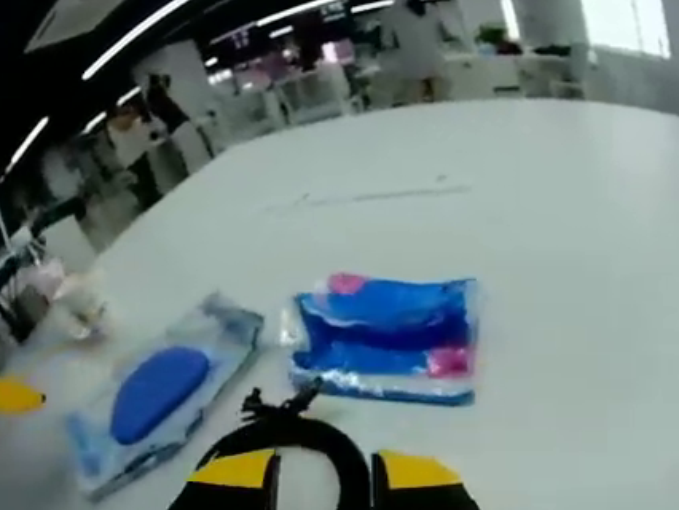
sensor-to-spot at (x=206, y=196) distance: 680 mm
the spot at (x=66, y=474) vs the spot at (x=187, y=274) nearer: the spot at (x=66, y=474)
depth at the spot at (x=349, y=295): 267 mm
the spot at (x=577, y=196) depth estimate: 330 mm
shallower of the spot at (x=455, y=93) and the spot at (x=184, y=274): the spot at (x=184, y=274)
